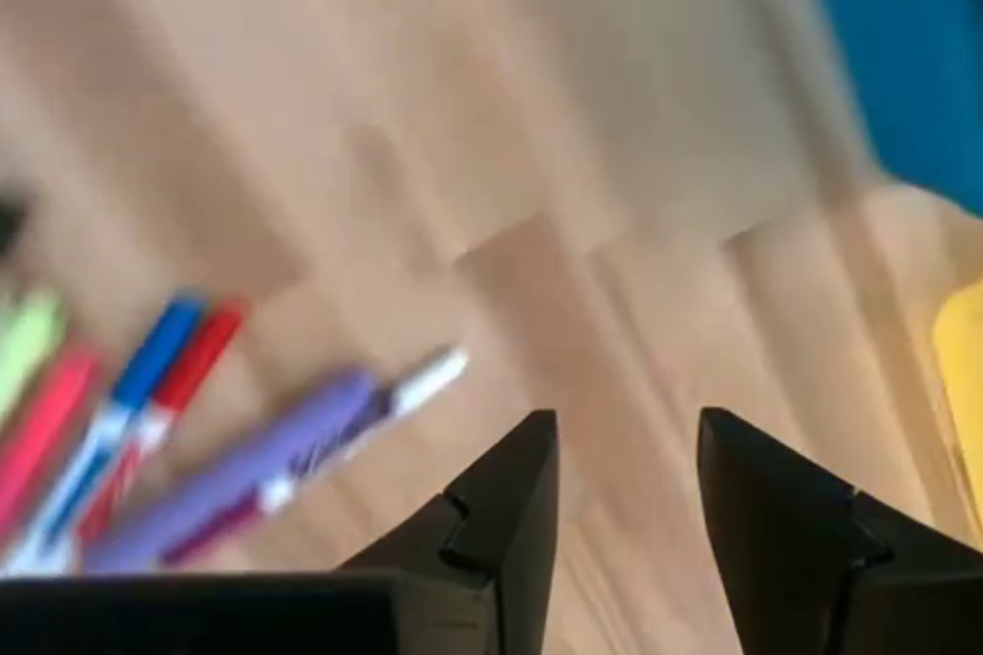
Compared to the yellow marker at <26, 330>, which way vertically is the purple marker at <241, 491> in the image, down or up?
Down
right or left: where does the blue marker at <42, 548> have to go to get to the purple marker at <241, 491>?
Right
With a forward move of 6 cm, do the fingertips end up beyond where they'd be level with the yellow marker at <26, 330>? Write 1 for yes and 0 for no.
0
